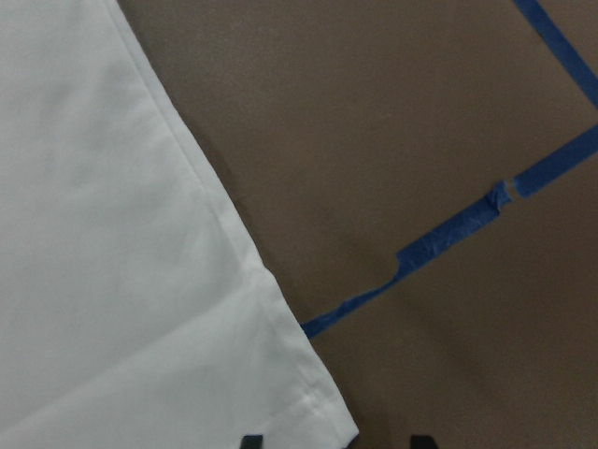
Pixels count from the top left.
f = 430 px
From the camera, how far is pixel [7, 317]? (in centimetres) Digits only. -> 16.1
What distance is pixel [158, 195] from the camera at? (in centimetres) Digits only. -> 17.2
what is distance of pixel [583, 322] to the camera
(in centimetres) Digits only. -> 17.1
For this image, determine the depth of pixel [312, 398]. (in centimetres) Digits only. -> 15.9
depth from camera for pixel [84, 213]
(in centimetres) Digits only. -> 17.0
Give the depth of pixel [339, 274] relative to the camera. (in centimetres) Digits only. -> 17.1
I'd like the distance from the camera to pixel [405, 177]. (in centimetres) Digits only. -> 18.0
